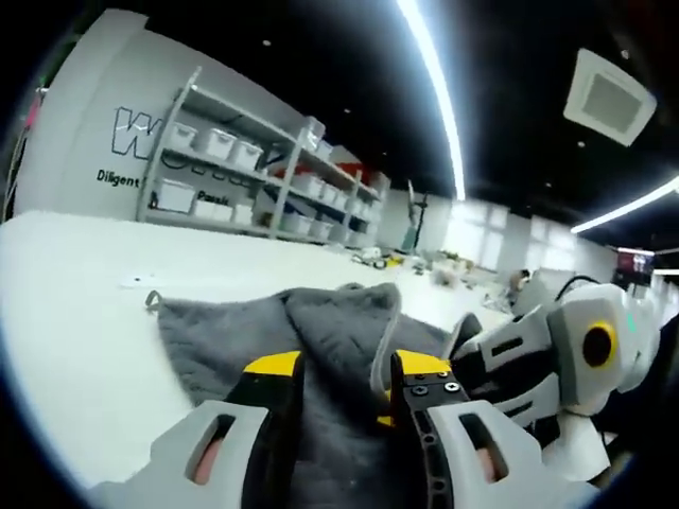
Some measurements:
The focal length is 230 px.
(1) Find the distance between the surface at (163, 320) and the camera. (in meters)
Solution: 0.156 meters
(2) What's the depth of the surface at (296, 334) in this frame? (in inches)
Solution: 8.9 inches
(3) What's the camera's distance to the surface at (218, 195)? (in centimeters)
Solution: 241.2 centimeters
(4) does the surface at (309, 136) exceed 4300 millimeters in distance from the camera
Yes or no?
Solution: no
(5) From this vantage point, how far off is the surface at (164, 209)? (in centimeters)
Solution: 161.5 centimeters
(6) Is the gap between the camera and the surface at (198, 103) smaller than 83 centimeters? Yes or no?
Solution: no
